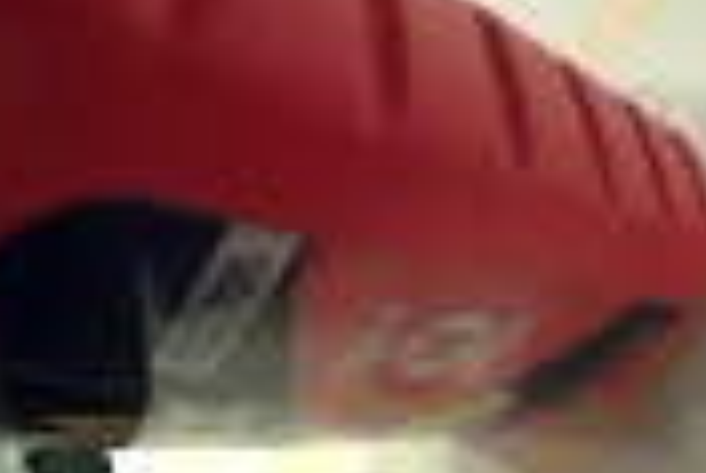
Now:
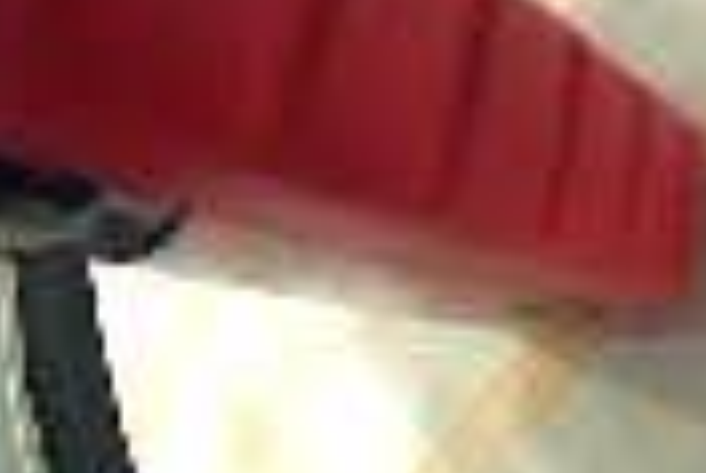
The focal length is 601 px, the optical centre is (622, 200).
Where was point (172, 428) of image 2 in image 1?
out of view
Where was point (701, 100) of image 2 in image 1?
hidden
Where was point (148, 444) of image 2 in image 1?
out of view
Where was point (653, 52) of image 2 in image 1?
hidden
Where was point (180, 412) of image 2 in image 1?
out of view
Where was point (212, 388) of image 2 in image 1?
out of view
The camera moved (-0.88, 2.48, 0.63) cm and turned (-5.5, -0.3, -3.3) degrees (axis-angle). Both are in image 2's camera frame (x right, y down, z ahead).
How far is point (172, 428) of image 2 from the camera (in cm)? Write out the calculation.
Match in image 1: out of view, so can't triangulate
Estimated depth ≈ 20.9 cm
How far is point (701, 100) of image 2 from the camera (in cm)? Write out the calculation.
Match in image 1: hidden, so can't triangulate
Estimated depth ≈ 13.5 cm
